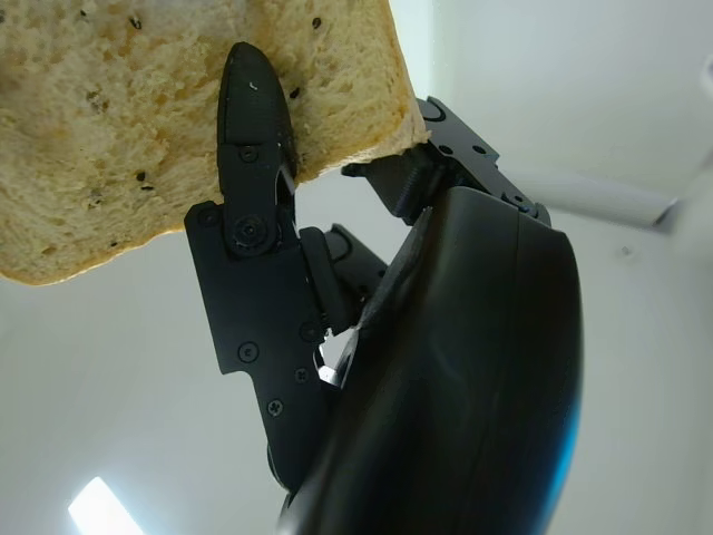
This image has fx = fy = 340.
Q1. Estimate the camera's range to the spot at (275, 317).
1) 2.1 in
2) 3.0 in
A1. 2

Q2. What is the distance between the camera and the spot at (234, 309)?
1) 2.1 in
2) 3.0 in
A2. 2

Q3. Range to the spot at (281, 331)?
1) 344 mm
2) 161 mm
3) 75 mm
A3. 3

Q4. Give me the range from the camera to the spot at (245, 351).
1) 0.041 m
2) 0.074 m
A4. 2

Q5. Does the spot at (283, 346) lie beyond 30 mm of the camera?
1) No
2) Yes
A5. 2

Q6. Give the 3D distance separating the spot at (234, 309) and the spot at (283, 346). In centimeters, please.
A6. 1.4 cm

